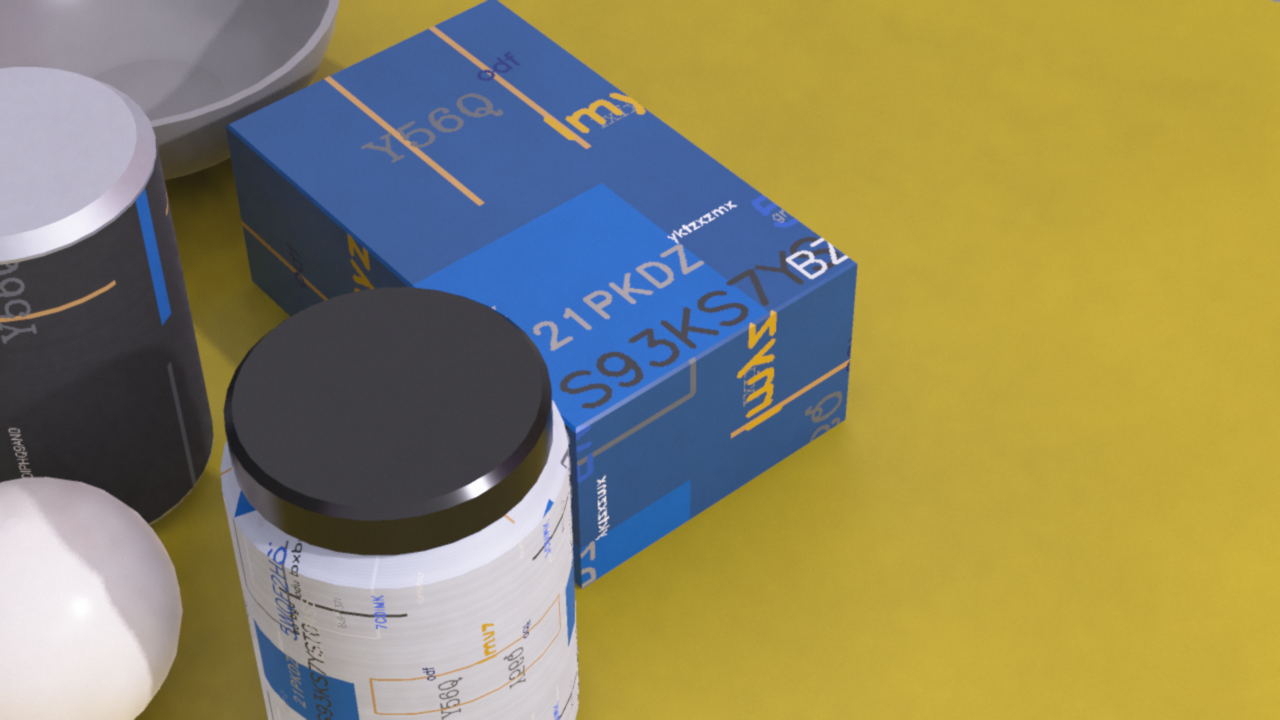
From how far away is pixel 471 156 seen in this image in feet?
2.07

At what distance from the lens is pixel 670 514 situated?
605mm

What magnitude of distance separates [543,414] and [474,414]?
0.01 m

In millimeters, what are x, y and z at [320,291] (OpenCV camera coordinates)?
(-90, -19, 643)

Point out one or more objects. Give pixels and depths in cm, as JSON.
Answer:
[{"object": "jar", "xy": [403, 514], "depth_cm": 46.7}]

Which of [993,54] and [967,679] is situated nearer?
[967,679]

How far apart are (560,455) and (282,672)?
3.19 inches

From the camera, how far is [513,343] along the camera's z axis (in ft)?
1.64

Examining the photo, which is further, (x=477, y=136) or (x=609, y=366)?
(x=477, y=136)

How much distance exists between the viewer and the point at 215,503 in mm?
620

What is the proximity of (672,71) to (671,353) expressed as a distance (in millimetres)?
205

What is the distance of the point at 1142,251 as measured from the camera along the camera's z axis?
0.69m

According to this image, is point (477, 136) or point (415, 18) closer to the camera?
point (477, 136)

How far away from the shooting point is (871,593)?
0.59 m

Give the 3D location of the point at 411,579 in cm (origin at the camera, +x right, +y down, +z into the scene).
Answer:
(-4.8, 4.6, 47.8)

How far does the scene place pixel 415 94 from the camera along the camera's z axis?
2.133ft

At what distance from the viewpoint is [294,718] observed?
20.68 inches

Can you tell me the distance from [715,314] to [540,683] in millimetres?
112
